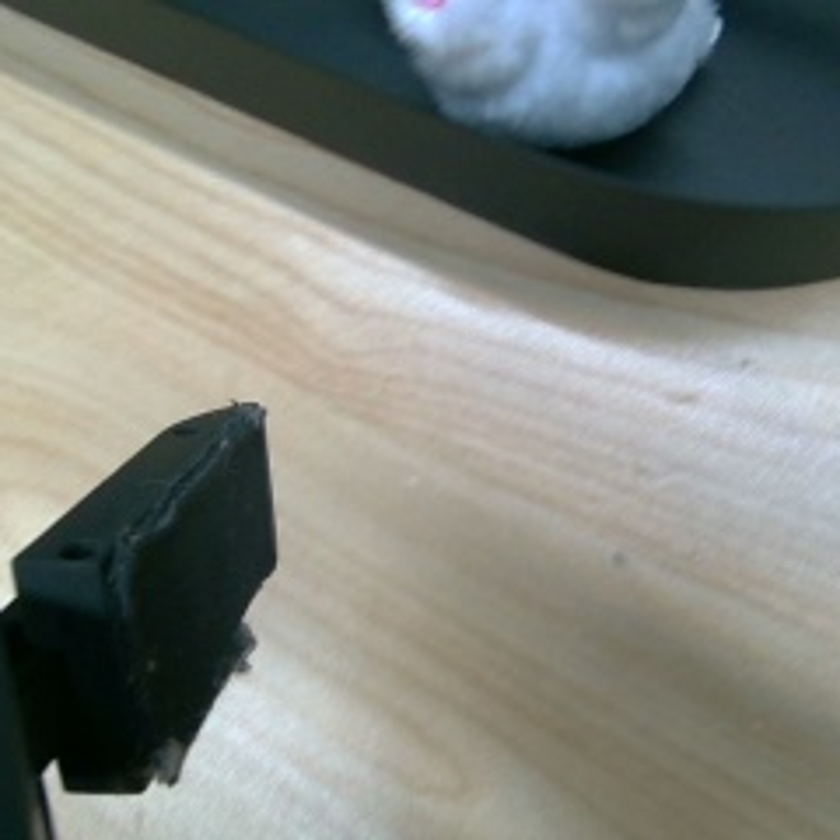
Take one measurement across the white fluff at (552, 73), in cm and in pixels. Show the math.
True span ≈ 4.9 cm
Edge pixels: (418, 73), (694, 73)
Span in pixels = 694 - 418 = 276 px
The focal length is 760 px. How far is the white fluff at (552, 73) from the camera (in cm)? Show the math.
Depth = focal length · true span / span in pixels = 760 · 4.9 / 276 = 13.5 cm
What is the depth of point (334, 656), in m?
0.132
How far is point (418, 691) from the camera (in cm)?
13.0
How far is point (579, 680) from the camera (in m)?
0.129
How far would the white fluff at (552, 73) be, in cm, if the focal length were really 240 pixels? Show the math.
Depth = focal length · true span / span in pixels = 240 · 4.9 / 276 = 4.3 cm
